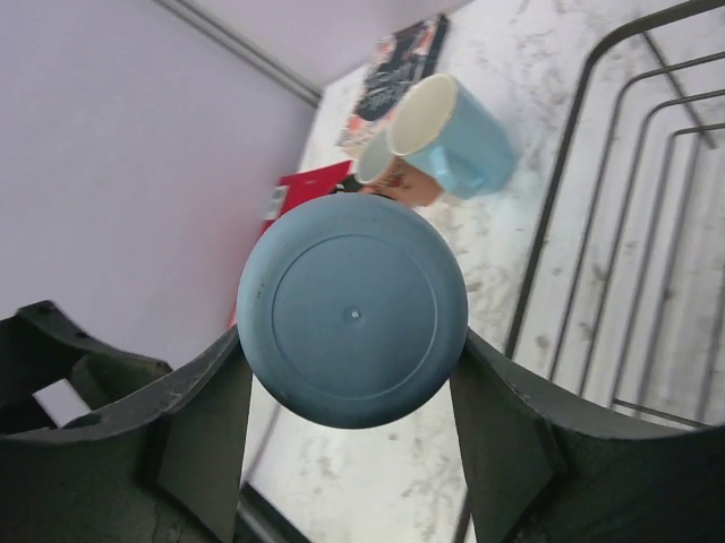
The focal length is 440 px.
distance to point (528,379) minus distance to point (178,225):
-68 cm
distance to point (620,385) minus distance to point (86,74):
-38 cm
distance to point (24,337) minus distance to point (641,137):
-8 cm
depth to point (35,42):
64 cm
